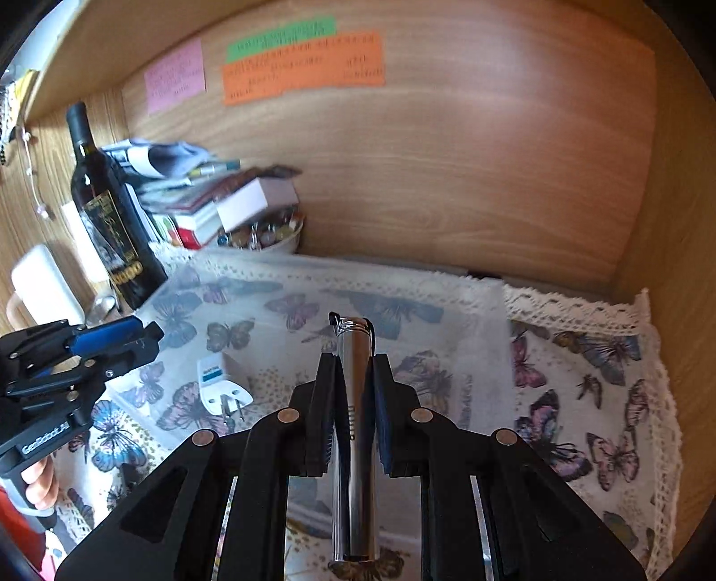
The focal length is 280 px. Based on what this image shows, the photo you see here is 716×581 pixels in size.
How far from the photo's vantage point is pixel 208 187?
26.7cm

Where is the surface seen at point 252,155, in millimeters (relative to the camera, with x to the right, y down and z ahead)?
(-129, -184, 310)

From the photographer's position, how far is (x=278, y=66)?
221 millimetres

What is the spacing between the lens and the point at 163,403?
0.608 ft

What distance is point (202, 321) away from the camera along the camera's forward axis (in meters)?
0.258

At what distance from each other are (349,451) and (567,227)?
1.049 ft

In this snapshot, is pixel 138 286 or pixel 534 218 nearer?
pixel 534 218

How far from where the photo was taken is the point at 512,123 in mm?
198

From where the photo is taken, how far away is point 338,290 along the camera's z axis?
0.918 feet

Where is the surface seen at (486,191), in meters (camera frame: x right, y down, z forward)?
(0.144, -0.113, 0.255)

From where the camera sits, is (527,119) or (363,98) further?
(363,98)

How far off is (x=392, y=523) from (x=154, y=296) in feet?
1.143

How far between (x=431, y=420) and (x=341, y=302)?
0.197 m

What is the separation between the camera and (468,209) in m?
0.276

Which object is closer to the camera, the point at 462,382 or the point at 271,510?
the point at 271,510

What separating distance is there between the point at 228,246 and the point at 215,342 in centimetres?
11.7

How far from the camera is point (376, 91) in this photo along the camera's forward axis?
0.223 metres

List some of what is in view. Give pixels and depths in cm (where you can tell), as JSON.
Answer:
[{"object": "butterfly cloth", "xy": [604, 402]}, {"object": "white plug", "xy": [219, 387], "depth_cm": 16.3}, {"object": "silver metal tube", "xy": [355, 402], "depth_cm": 10.2}, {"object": "bin", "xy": [499, 313], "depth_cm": 23.9}]
